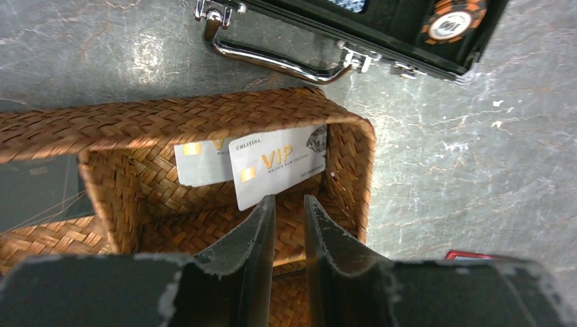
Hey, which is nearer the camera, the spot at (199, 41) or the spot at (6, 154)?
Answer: The spot at (6, 154).
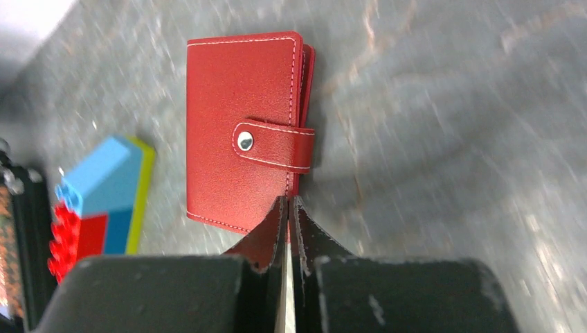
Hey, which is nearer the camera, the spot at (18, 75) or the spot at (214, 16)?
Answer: The spot at (214, 16).
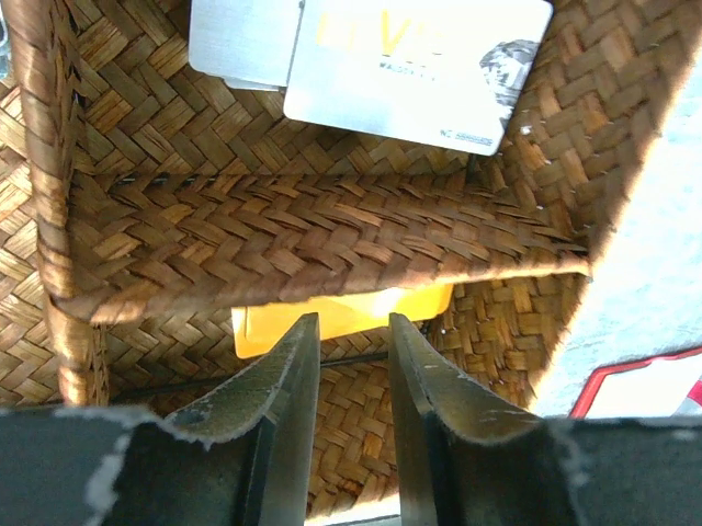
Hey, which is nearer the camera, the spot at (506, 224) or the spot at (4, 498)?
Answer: The spot at (4, 498).
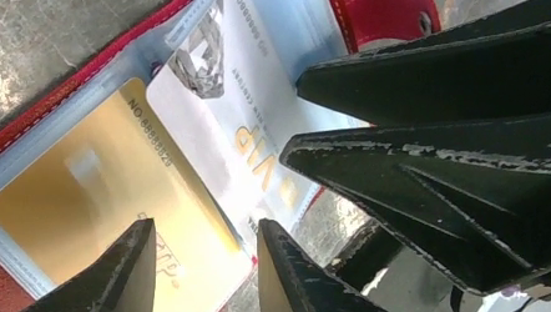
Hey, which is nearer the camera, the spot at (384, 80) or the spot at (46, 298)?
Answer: The spot at (46, 298).
